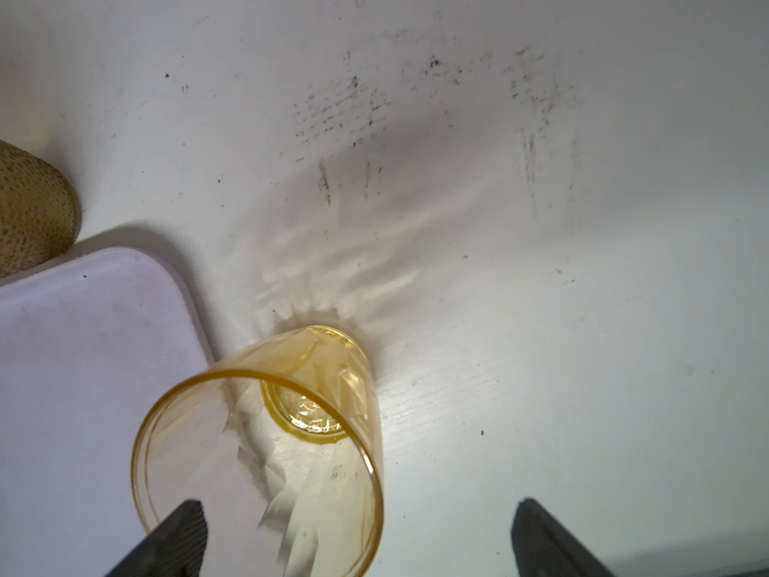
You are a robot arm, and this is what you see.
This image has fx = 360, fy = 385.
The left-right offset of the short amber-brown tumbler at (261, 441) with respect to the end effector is 5.5cm to the left.
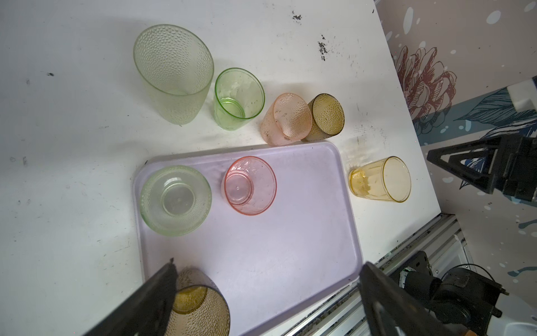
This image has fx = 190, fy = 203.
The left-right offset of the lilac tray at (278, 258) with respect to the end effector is 2.2cm to the right.
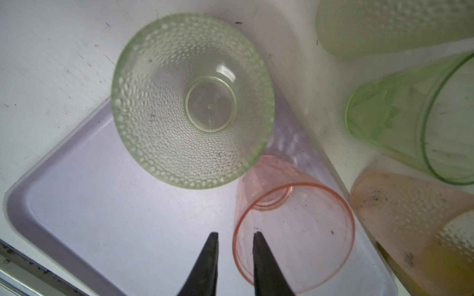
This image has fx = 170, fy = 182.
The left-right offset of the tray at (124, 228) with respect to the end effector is 11.6cm to the left.
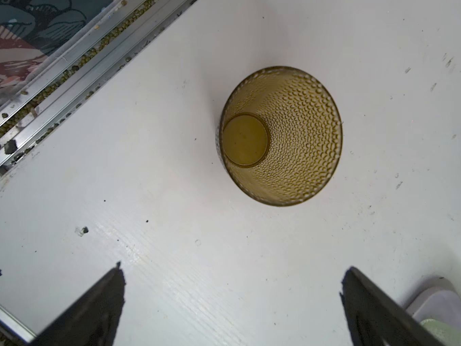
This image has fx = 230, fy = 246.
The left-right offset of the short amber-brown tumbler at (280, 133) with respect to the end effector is 4.6cm to the right.
